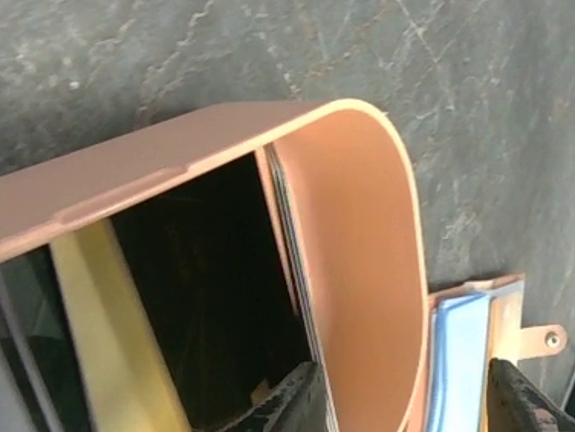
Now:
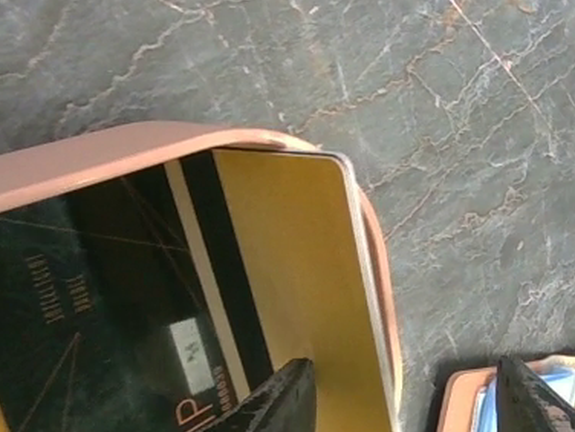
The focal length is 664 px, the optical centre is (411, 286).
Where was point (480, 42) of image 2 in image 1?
[403, 11]
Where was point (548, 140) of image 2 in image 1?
[448, 95]
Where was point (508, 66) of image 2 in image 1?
[420, 32]
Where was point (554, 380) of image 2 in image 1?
[478, 299]
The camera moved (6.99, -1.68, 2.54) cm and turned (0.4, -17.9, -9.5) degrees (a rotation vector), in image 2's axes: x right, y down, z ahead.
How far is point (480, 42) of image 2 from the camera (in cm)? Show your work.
In image 1: (403, 11)
Lens distortion: small
With the camera's turn undone = (403, 11) rotated by (-0.4, 17.9, 9.5) degrees = (664, 21)
Parallax in x = 664 - 480 = 184 px
Pixels from centre = 664 - 411 = 253 px
Depth = (focal length * move right - pixels from centre * move ahead) / parallax = (664 * 6.99 - 253 * 2.54) / 184 = (4641.36 - 642.62) / 184 = 3998.74 / 184 = 21.7 cm
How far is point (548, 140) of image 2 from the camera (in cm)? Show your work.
In image 1: (448, 95)
Lens distortion: small
With the camera's turn undone = (448, 95) rotated by (-0.4, 17.9, 9.5) degrees = (700, 113)
Parallax in x = 700 - 548 = 152 px
Pixels from centre = 700 - 411 = 289 px
Depth = (focal length * move right - pixels from centre * move ahead) / parallax = (664 * 6.99 - 289 * 2.54) / 152 = (4641.36 - 734.06) / 152 = 3907.3 / 152 = 25.7 cm
